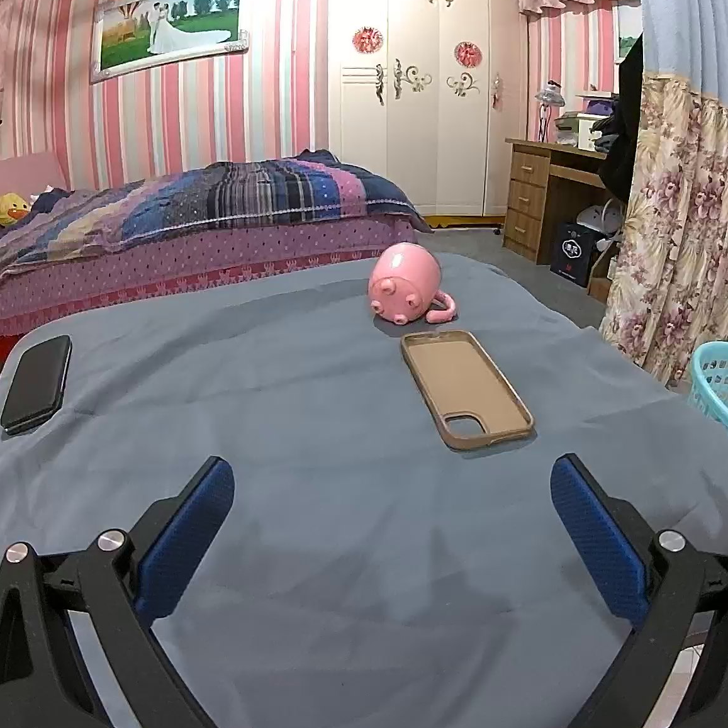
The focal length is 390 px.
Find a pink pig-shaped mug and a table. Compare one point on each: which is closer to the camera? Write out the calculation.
Pink pig-shaped mug: at (406, 285), depth ≈ 40.4 cm
Table: at (296, 455), depth ≈ 26.2 cm
Comparison: 26.2 < 40.4
Closer to the camera: table
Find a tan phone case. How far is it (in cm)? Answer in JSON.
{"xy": [464, 389], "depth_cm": 32.6}
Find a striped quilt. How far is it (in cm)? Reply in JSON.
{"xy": [189, 216], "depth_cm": 109.1}
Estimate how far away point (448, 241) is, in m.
2.525
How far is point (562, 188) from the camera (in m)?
1.956
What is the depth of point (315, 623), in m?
0.160
